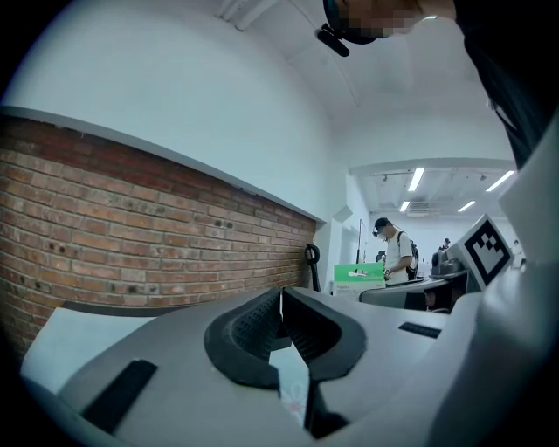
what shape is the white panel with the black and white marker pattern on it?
roughly square, tilted on its corner
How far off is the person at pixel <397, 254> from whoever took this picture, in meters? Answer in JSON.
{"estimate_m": 1.164}
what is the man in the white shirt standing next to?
he's standing next to a green and white box.
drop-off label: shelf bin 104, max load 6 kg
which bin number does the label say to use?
bin 104
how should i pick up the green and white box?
hold it by both sides and keep it level so nothing inside shifts or spills.
